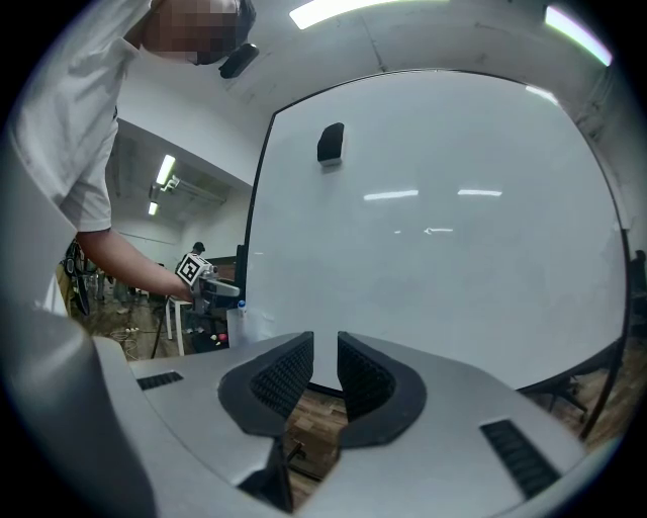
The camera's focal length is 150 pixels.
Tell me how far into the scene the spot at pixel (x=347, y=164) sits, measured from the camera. 318 mm
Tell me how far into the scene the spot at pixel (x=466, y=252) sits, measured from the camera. 216 mm
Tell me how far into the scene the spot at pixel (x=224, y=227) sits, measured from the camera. 2990 mm
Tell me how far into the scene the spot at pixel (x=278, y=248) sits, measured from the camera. 357 mm
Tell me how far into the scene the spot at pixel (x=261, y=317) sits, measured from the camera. 346 mm
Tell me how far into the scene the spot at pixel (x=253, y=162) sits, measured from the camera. 1712 mm
